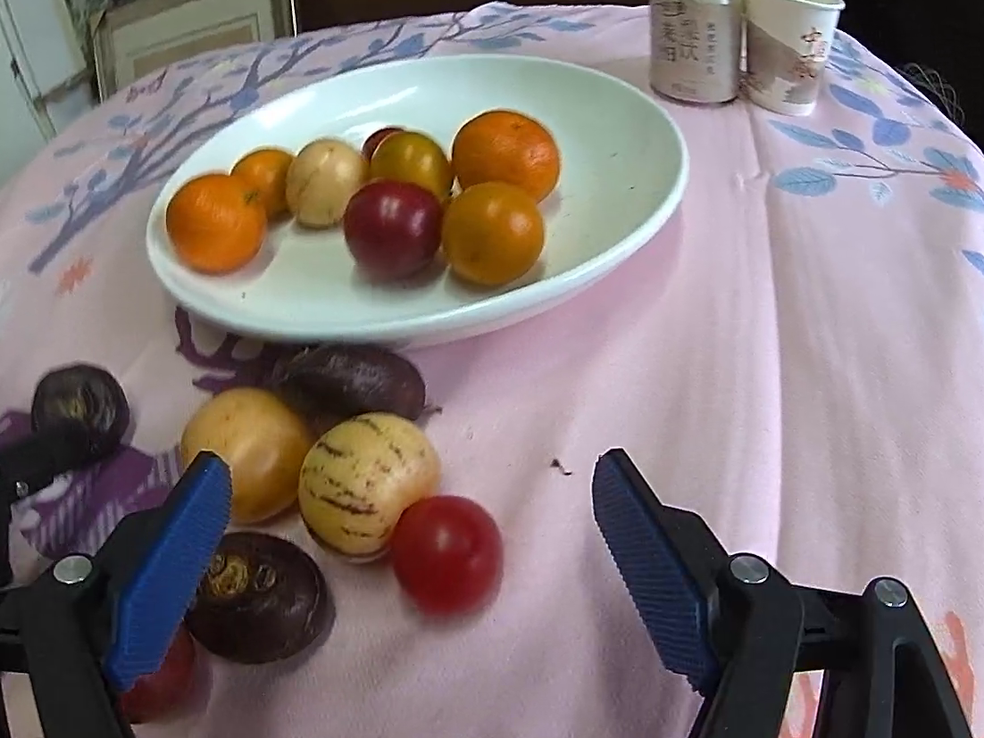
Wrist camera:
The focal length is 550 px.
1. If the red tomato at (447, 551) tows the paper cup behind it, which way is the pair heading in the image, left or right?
Left.
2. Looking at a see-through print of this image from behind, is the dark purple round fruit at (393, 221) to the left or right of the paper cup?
Right.
